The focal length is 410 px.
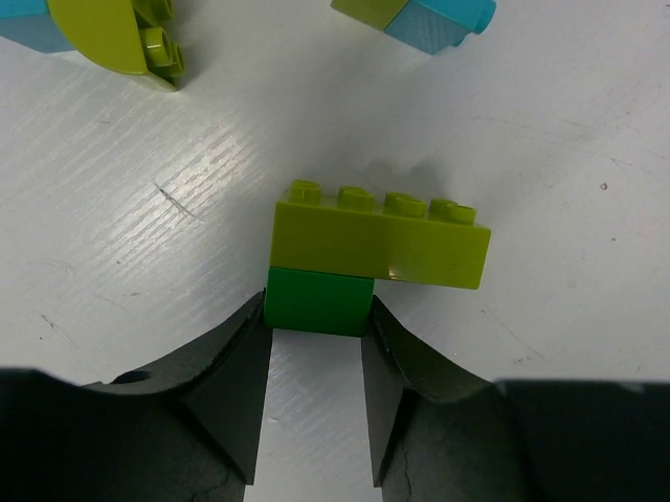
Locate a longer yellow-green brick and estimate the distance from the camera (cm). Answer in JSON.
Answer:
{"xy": [382, 241], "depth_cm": 12.0}

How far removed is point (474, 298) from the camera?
6.40 inches

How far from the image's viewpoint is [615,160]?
0.154m

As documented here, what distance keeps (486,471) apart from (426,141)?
0.126 m

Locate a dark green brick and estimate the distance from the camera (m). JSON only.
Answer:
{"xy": [317, 301], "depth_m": 0.124}

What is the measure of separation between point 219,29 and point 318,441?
0.521 ft

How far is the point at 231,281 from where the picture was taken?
15.0cm

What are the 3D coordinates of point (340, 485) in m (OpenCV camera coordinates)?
(0.003, 0.102, 0.178)

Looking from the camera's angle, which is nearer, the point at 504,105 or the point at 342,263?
the point at 342,263

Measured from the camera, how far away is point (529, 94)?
0.475 ft

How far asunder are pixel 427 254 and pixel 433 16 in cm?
6.6

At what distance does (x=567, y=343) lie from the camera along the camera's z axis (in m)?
0.173

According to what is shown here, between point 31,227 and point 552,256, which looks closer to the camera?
point 31,227

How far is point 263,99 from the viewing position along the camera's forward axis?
136mm

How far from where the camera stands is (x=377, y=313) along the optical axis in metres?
0.122

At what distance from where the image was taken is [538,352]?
0.172 metres

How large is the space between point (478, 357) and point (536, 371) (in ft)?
0.093

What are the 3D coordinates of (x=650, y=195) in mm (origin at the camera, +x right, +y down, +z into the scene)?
(125, -23, 160)

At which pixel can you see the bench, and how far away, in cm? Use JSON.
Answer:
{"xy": [157, 261], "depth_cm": 14.5}

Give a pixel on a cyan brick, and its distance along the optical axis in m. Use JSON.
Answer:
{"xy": [446, 19], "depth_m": 0.109}

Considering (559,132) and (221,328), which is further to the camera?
(559,132)
